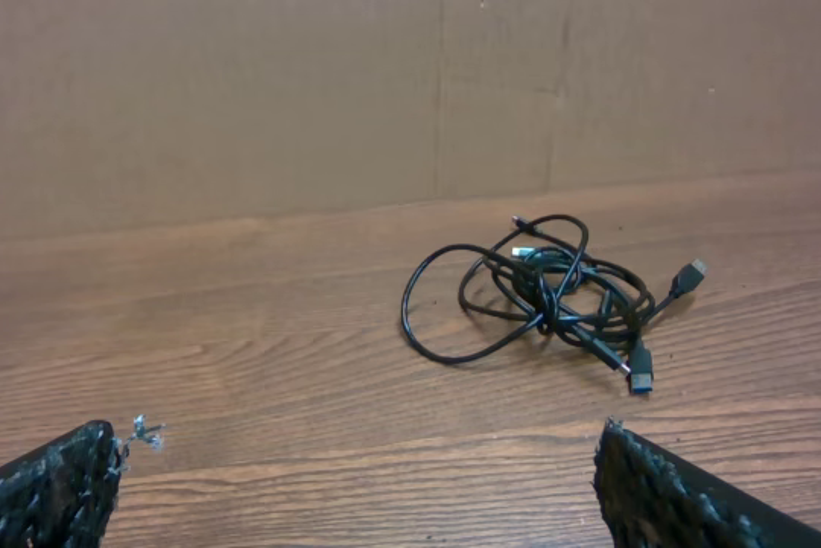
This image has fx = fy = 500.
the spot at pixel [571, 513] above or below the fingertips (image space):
below
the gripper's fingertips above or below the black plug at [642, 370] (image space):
below
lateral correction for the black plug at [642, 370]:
right
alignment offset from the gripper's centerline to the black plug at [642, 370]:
19 cm right, 13 cm down
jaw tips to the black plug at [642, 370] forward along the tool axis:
20 cm
